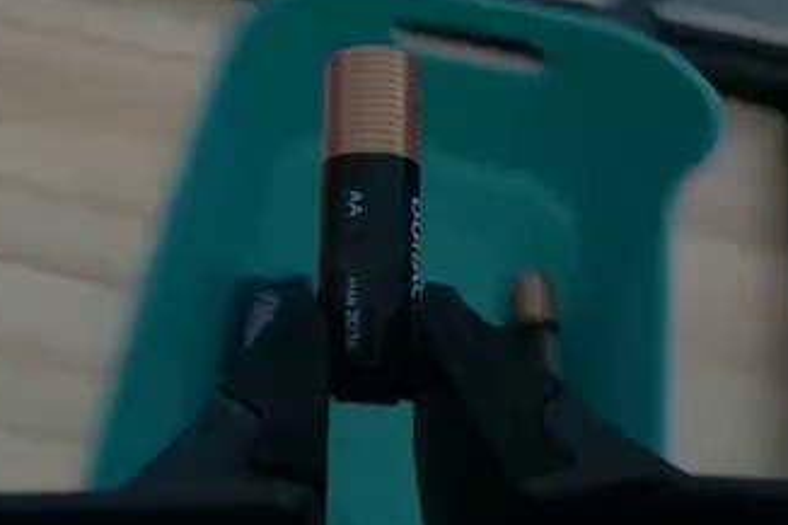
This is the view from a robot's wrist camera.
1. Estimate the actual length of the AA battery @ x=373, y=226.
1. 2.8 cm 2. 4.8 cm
2
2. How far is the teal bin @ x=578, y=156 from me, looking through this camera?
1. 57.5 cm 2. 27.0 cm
2
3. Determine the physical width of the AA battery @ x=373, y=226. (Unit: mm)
14 mm
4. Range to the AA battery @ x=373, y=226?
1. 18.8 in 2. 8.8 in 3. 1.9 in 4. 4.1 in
4
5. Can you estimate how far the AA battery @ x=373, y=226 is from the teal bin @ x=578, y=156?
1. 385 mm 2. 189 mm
2
